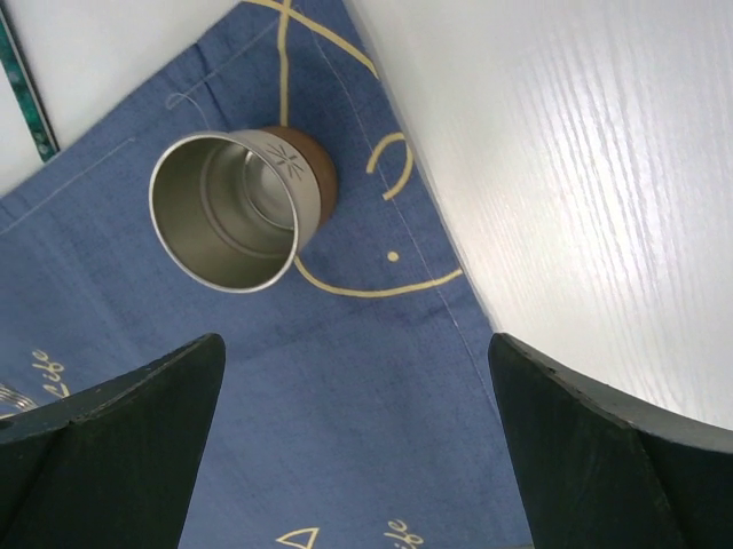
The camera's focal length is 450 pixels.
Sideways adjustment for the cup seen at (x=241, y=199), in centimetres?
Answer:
7.4 left
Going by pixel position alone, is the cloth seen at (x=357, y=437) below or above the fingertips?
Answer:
Below
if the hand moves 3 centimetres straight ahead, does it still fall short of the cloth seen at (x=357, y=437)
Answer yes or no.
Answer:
Yes
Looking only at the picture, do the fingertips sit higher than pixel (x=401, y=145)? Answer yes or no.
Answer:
No
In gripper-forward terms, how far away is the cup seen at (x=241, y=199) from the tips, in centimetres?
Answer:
13.7
